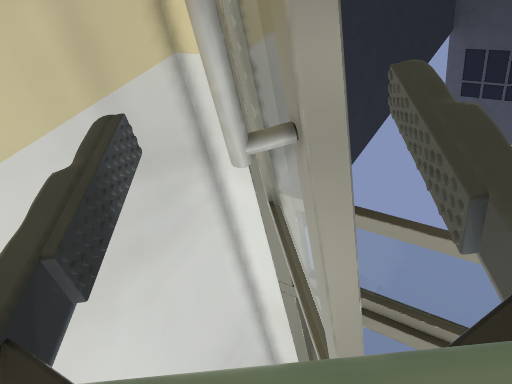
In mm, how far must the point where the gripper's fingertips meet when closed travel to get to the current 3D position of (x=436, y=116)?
55

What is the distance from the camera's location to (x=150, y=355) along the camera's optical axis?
86.5 centimetres

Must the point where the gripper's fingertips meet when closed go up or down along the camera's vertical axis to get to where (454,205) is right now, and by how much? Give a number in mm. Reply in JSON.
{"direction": "down", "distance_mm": 28}

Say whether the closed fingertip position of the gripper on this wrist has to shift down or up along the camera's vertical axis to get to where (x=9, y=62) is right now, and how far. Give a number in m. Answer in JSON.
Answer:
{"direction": "up", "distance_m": 0.134}

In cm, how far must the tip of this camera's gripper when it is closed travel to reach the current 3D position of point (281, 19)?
6.2

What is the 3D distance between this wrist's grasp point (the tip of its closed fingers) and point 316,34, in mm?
57

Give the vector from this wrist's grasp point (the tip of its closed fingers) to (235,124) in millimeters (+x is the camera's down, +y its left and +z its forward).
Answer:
(-7, 10, 67)

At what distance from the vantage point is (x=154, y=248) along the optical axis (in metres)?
0.80

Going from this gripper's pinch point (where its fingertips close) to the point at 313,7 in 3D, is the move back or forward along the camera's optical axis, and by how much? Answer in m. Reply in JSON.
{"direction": "forward", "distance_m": 0.029}

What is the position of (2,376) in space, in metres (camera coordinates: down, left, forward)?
(0.030, 0.041, 0.068)

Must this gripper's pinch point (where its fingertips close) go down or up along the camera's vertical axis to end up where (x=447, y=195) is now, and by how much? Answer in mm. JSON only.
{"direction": "down", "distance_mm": 26}

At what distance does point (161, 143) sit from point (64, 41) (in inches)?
9.25

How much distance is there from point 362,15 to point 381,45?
1307mm

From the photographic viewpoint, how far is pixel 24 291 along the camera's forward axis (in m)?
0.08

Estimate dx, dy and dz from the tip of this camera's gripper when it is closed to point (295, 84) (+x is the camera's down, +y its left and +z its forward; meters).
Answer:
(-0.021, -0.017, 0.049)

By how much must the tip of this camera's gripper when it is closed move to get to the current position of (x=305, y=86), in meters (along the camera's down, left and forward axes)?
(-0.020, -0.021, 0.048)

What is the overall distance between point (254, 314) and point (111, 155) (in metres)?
1.12

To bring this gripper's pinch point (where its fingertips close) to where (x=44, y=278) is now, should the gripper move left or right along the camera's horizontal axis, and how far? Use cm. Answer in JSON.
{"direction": "left", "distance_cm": 4.4}

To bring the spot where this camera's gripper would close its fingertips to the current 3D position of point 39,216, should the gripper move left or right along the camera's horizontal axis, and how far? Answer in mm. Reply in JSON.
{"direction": "left", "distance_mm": 50}

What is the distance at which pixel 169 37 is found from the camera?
0.71m
